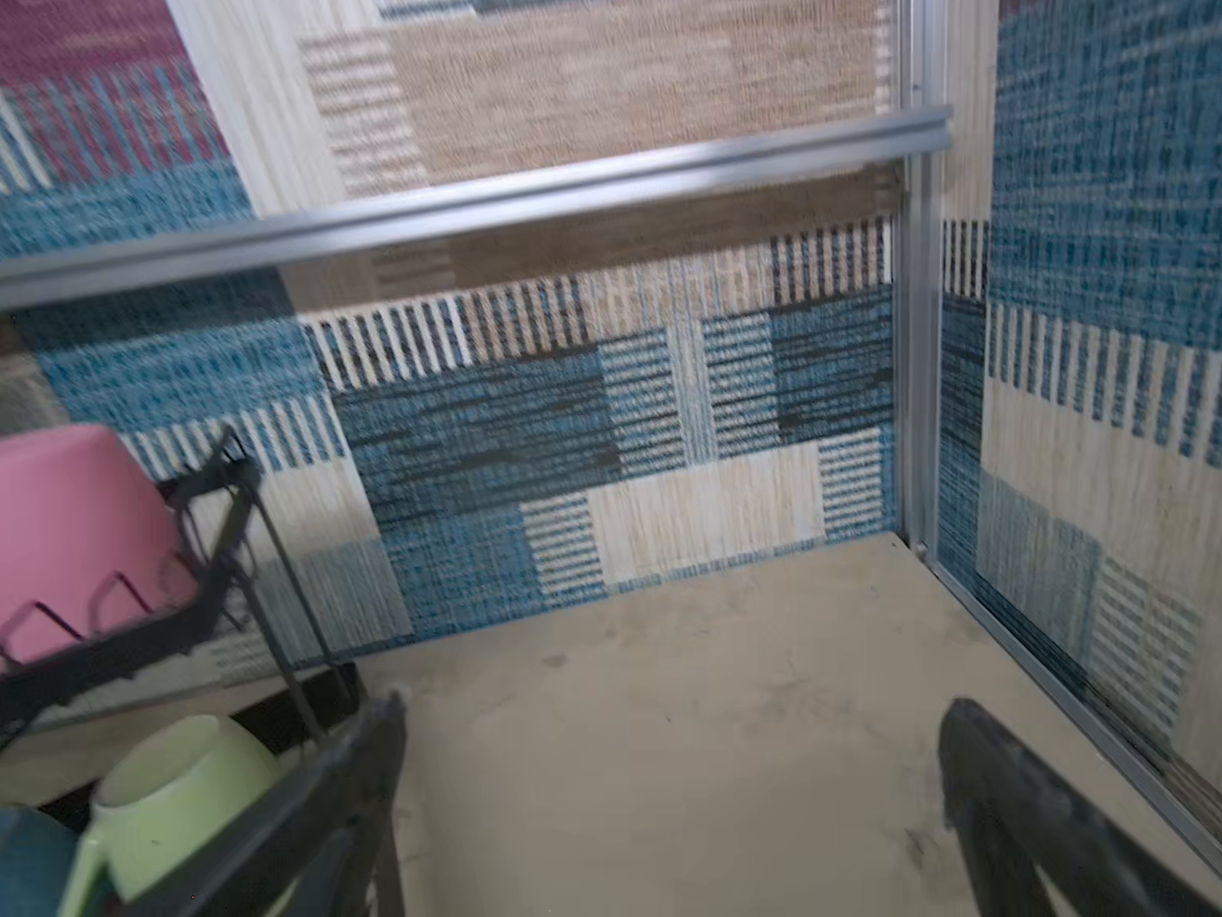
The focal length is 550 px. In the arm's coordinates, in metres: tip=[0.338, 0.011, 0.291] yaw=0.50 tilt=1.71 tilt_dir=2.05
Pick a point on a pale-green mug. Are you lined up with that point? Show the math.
Pale-green mug: pixel (199, 771)
Spot straight below the gripper: below the image
Offset right in the image ≈ -0.288 m
Offset up in the image ≈ 0.151 m
Image right, in the arm's axes = (cos(yaw), sin(yaw)) = (cos(0.50), sin(0.50)) = (0.878, 0.479)
Image up, in the arm's axes = (-sin(yaw), cos(yaw)) = (-0.479, 0.878)
Move = offset right × image right + offset up × image up = -0.288 × (0.878, 0.479) + 0.151 × (-0.479, 0.878) = (-0.325, -0.005) m
New position = tip + move = (0.338, 0.011) + (-0.325, -0.005) = (0.013, 0.006) m
Length of the move = √((-0.325)² + (-0.005)²) = 0.325 m
Lined up (within 0.02 m)? 0.325 ≥ 0.02, so no
